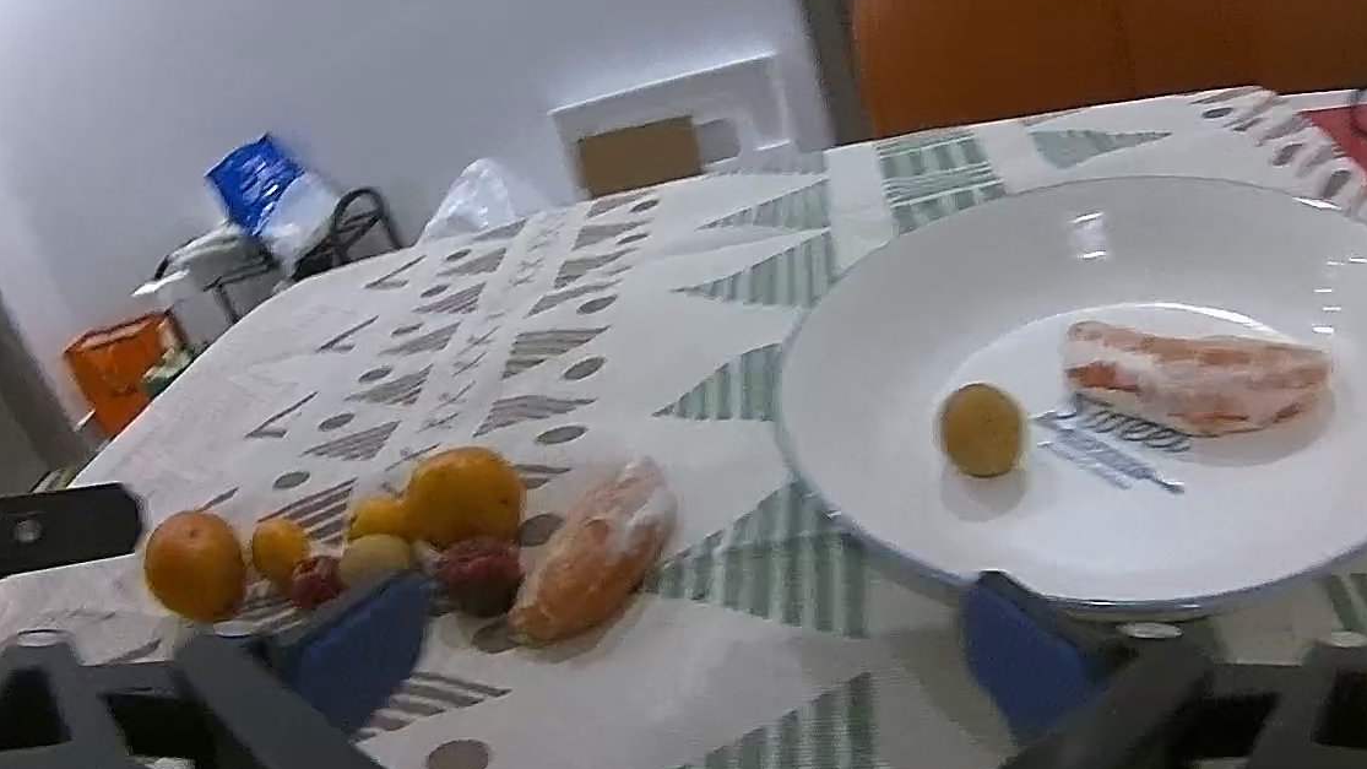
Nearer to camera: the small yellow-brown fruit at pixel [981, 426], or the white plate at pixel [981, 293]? The small yellow-brown fruit.
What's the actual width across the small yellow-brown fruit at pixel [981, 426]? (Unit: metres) Around 0.024 metres.
